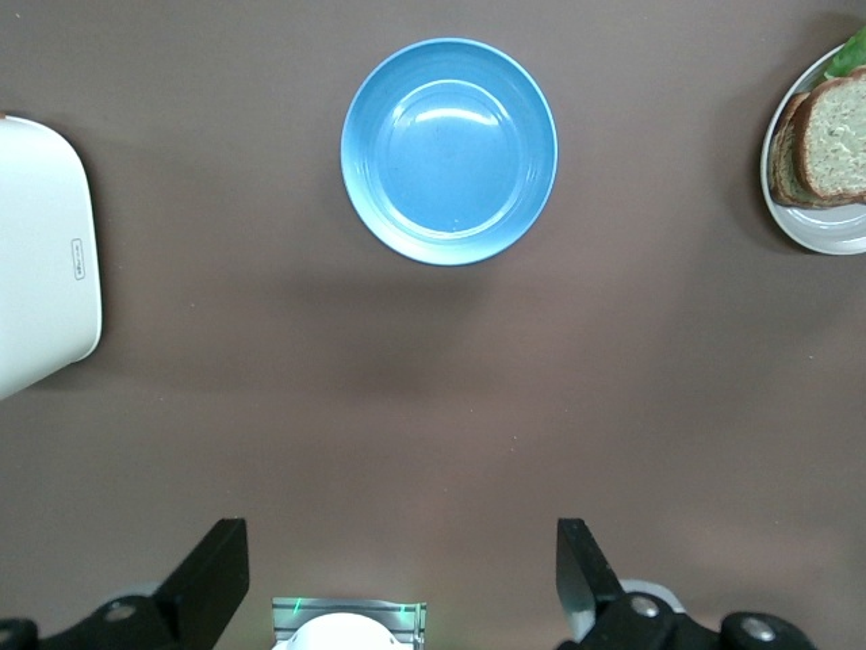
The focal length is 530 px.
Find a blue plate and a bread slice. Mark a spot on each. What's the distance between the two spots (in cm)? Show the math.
Blue plate: pixel (449, 148), depth ≈ 49.7 cm
Bread slice: pixel (828, 122), depth ≈ 45.9 cm
Offset in the image plane ≈ 33.4 cm
Depth offset = 49.7 − 45.9 = 3.8 cm
Distance = √(offset in the image plane² + depth offset²) = √(33.4² + 3.8²) = 33.6 cm
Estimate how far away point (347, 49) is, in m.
0.473
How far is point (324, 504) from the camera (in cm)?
62.3
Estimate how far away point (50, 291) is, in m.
0.447
